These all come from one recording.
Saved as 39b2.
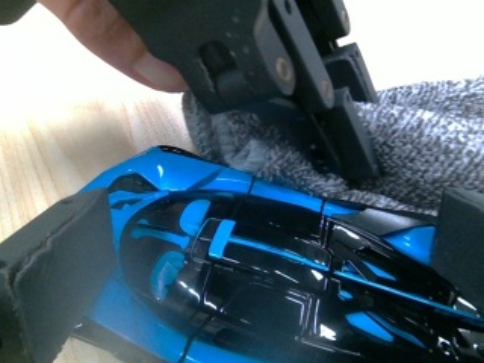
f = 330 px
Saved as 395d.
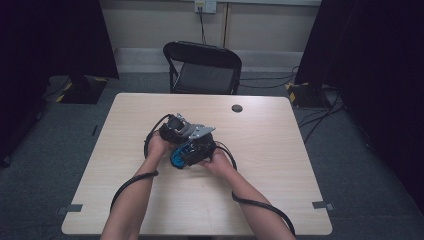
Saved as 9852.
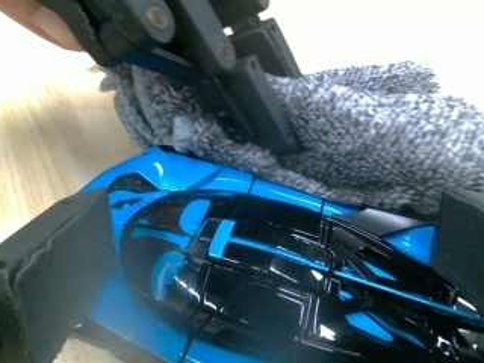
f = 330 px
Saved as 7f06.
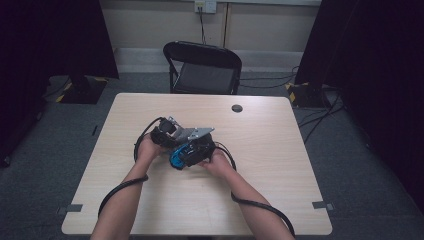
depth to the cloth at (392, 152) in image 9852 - 97 mm
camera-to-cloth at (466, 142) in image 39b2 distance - 97 mm
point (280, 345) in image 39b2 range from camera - 77 mm
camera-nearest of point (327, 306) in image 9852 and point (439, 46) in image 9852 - point (327, 306) in image 9852
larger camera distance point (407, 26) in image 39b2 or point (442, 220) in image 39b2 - point (407, 26) in image 39b2
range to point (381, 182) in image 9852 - 101 mm
